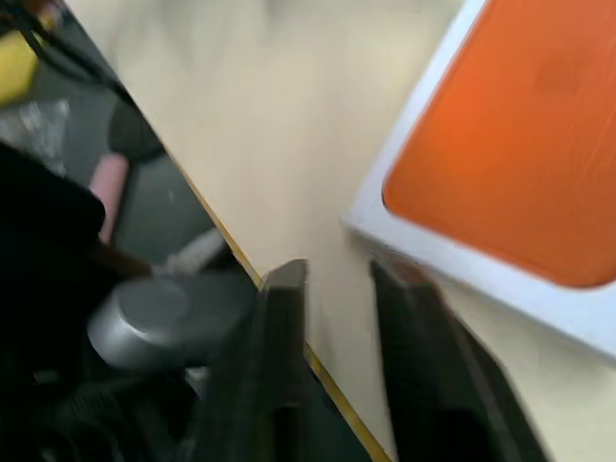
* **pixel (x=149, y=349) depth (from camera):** 14.9 inches
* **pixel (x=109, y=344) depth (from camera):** 14.8 inches
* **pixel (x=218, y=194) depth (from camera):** 8.2 inches
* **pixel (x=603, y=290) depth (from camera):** 3.5 inches
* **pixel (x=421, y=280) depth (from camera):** 3.1 inches
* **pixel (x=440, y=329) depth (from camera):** 2.7 inches
